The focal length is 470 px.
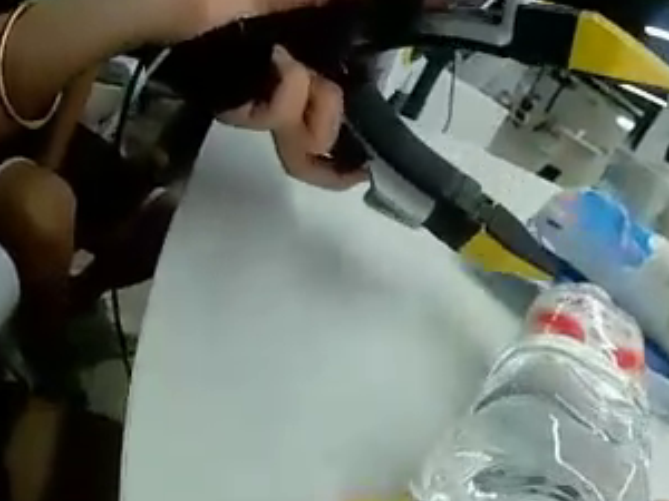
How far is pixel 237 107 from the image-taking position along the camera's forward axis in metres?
0.181

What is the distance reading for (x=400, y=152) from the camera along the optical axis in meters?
0.207

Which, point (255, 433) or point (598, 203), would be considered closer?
point (255, 433)

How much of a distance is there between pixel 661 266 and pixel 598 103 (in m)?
4.739

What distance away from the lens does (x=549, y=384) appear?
10.5 cm

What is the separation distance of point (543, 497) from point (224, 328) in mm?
124

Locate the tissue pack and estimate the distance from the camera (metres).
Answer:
(589, 230), 0.298 metres

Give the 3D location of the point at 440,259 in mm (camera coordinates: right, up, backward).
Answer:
(67, -6, -295)

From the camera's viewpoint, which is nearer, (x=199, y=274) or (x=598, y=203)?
(x=199, y=274)

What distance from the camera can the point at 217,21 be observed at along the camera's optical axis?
0.160 meters

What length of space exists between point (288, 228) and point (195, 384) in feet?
0.412

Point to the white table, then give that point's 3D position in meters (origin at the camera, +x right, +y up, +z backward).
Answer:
(273, 404), at (-0.022, -0.048, -0.148)

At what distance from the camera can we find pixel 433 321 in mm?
226

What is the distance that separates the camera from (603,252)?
0.939 feet

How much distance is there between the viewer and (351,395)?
163mm

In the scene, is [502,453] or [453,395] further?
[453,395]

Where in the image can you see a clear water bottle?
(540, 466)

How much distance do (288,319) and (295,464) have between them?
0.226ft

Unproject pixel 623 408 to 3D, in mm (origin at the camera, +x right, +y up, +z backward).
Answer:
(70, -40, -97)

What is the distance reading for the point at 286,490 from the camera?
0.395ft
